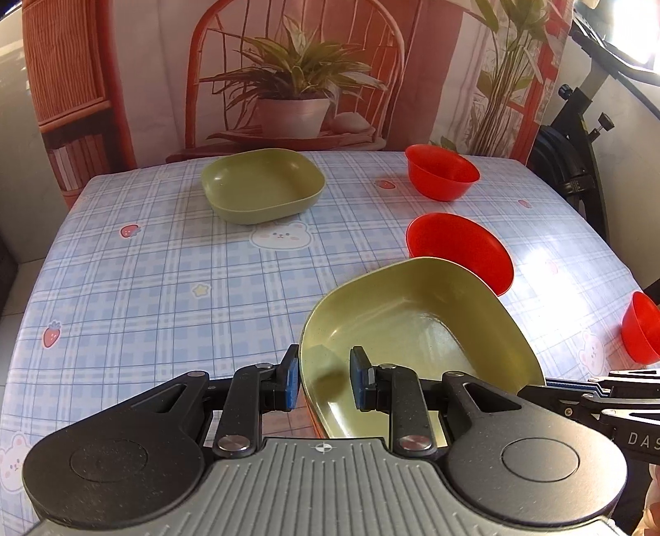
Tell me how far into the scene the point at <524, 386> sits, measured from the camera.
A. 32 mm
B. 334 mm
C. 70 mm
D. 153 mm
D
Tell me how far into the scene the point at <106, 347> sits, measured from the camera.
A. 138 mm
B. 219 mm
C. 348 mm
B
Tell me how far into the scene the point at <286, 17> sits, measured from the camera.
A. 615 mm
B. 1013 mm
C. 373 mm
C
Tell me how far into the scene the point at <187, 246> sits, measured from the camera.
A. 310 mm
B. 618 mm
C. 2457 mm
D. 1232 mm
A
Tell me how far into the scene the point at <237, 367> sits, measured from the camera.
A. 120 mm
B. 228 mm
B
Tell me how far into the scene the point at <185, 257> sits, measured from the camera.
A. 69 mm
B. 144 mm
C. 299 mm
C
